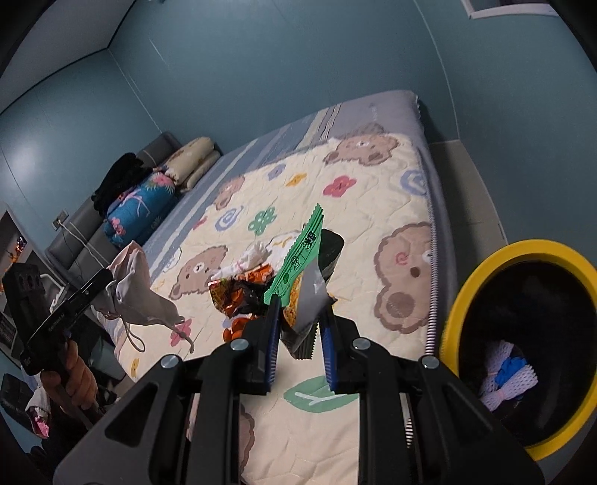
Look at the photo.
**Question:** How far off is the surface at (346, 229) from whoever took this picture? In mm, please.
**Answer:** 430 mm

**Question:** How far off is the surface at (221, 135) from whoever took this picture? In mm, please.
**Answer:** 1966 mm

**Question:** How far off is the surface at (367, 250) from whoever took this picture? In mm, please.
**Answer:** 367 mm

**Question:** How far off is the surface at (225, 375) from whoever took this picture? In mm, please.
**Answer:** 63 mm

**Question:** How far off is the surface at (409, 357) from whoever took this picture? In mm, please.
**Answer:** 220 mm

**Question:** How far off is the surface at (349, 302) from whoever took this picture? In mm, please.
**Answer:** 318 mm

